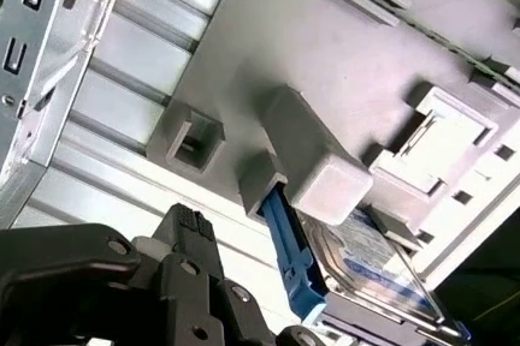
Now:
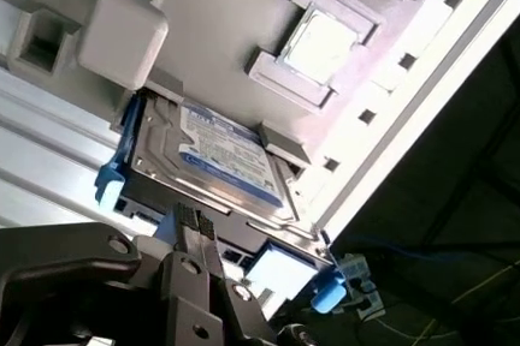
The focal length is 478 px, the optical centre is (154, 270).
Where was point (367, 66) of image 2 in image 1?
[473, 160]
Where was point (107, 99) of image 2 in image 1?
[233, 182]
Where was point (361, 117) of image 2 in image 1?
[457, 197]
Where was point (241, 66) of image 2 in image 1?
[360, 160]
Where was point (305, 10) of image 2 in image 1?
[425, 116]
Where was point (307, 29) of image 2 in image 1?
[426, 132]
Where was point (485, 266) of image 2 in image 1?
[507, 285]
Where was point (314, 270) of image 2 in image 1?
out of view
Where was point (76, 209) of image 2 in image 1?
hidden
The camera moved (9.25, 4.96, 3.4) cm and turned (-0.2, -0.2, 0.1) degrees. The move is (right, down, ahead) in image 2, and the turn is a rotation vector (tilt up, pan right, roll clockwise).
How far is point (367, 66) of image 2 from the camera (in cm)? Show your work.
In image 1: (473, 160)
Lens distortion: small
Without the rotation = (473, 160) rotated by (0.2, 0.2, -0.1) degrees = (475, 157)
Shift in x = 475 - 367 = 108 px
Pixels from centre = 475 - 154 = 321 px
Depth = (focal length · move right - pixels from centre · move ahead) / shift = (478 · 9.25 - 321 · 3.4) / 108 = (4421.5 - 1091.4) / 108 = 3330.1 / 108 = 30.8 cm
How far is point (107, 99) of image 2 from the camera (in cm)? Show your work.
In image 1: (233, 182)
Lens distortion: small
Without the rotation = (233, 182) rotated by (0.2, 0.2, -0.1) degrees = (235, 180)
Shift in x = 235 - 107 = 128 px
Pixels from centre = 235 - 154 = 81 px
Depth = (focal length · move right - pixels from centre · move ahead) / shift = (478 · 9.25 - 81 · 3.4) / 128 = (4421.5 - 275.4) / 128 = 4146.1 / 128 = 32.4 cm
